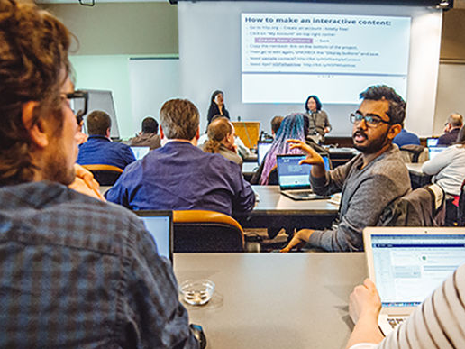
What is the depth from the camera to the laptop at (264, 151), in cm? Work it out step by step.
Opposite edges: (270, 141), (258, 163)
Real span across the view ≈ 25.8 cm
Span in pixels = √((270 - 258)² + (163 - 141)²) = 25 px
Focal length ≈ 420 px
Distance = focal length · real span / span in pixels = 420 · 25.8 / 25 = 433.4 cm
